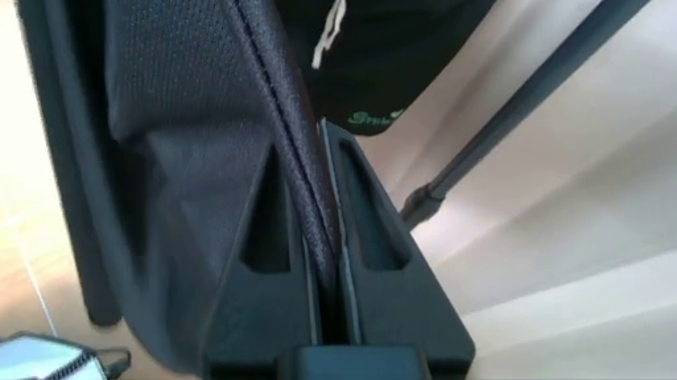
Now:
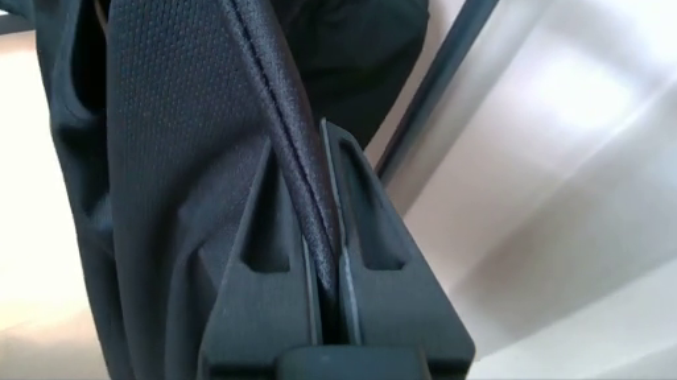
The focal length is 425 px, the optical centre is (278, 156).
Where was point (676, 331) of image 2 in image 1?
out of view
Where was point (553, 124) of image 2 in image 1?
[653, 64]
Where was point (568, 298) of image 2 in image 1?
[642, 240]
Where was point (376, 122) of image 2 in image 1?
[440, 63]
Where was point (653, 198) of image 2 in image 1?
out of view
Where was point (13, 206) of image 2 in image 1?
[45, 156]
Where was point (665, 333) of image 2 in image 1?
out of view
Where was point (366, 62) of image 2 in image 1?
[441, 3]
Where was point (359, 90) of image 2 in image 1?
[428, 32]
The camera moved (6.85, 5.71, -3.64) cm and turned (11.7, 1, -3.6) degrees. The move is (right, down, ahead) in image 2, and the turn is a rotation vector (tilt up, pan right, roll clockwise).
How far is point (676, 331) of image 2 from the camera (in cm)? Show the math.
Match in image 1: out of view, so can't triangulate
Depth: about 46.6 cm
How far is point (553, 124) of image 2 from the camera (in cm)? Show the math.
Match in image 1: (653, 64)
Lens distortion: too large to triangulate
Depth: about 49.3 cm
